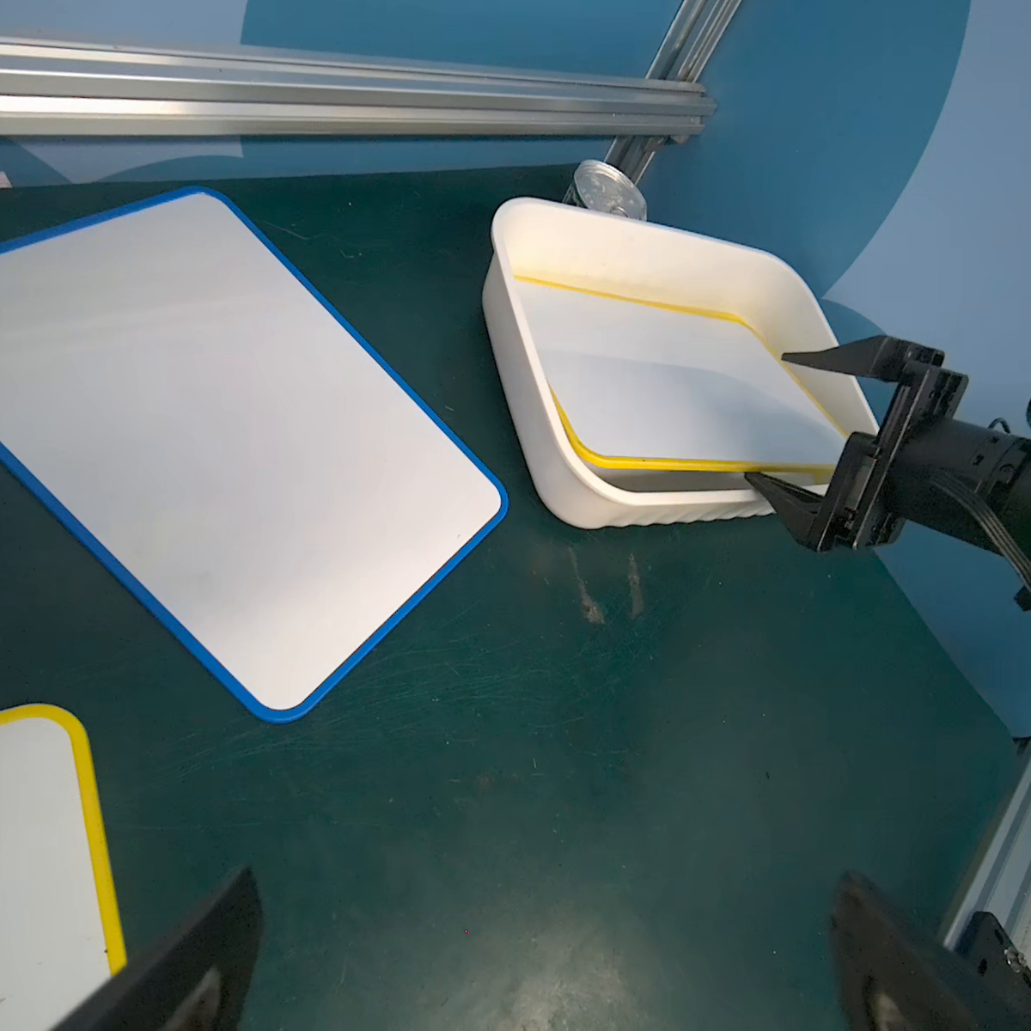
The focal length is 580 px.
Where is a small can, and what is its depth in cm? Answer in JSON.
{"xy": [600, 187], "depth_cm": 48.6}
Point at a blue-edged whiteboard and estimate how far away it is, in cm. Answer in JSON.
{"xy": [136, 352], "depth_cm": 33.1}
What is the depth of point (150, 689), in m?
0.28
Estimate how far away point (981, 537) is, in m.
0.29
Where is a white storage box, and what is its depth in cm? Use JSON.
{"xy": [577, 248], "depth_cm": 46.0}
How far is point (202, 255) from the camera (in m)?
0.37
